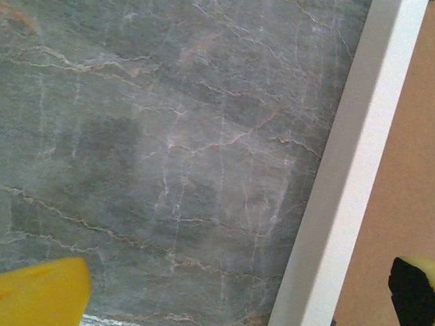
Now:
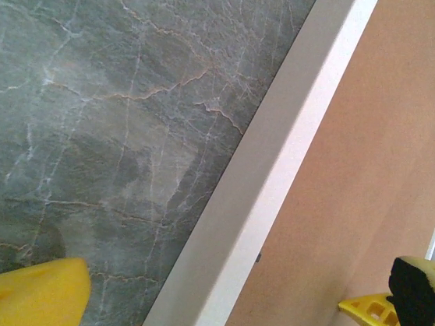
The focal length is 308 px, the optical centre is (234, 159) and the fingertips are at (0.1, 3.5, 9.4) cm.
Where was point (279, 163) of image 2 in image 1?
[353, 171]
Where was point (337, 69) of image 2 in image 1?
[394, 82]
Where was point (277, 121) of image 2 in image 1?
[344, 140]
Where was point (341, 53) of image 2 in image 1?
[393, 69]
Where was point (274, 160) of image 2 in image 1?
[348, 171]
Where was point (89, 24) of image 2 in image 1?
[189, 105]
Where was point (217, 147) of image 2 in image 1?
[295, 169]
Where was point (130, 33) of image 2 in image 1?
[215, 102]
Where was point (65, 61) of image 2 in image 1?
[178, 131]
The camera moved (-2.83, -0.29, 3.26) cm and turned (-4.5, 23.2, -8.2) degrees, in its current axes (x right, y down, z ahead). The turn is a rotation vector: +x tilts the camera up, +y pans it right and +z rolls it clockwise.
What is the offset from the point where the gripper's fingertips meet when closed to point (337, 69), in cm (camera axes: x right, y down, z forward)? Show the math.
Match in image 1: (394, 82)
Lens distortion: small
Without the rotation = (394, 82) rotated by (4.5, -23.2, 8.2) degrees = (268, 79)
Parallax in x = 268 − 337 = -69 px
Pixels from centre = 268 − 234 = 34 px
Depth = (focal length × move right − pixels from centre × move ahead) / parallax = (308 × (-2.83) − 34 × 3.26) / (-69) = (-871.64 − 110.84) / (-69) = -982.48 / (-69) = 14.2 cm
Right of the camera = (x − centre x) × depth / focal length = (337 − 234) × 14.2 / 308 = 4.7 cm
Down from the camera = (y − centre y) × depth / focal length = (69 − 159) × 14.2 / 308 = -4.1 cm
Offset = (right, down, depth) − fingertips = (4.7, -4.1, 14.2) − (0.1, 3.5, 9.4) = (4.6, -7.6, 4.8) cm
Between the fingers? no
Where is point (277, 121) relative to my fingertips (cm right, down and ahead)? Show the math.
Match in image 1: (344, 140)
Lens distortion: small
Without the rotation = (344, 140) rotated by (4.5, -23.2, 8.2) degrees = (219, 124)
Parallax in x = 219 − 277 = -58 px
Pixels from centre = 219 − 234 = -15 px
Depth = (focal length × move right − pixels from centre × move ahead) / parallax = (308 × (-2.83) − (-15) × 3.26) / (-58) = (-871.64 − (-48.9)) / (-58) = -822.74 / (-58) = 14.2 cm
Right of the camera = (x − centre x) × depth / focal length = (277 − 234) × 14.2 / 308 = 2.0 cm
Down from the camera = (y − centre y) × depth / focal length = (121 − 159) × 14.2 / 308 = -1.8 cm
Offset = (right, down, depth) − fingertips = (2.0, -1.8, 14.2) − (0.1, 3.5, 9.4) = (1.9, -5.3, 4.8) cm
Between the fingers? no
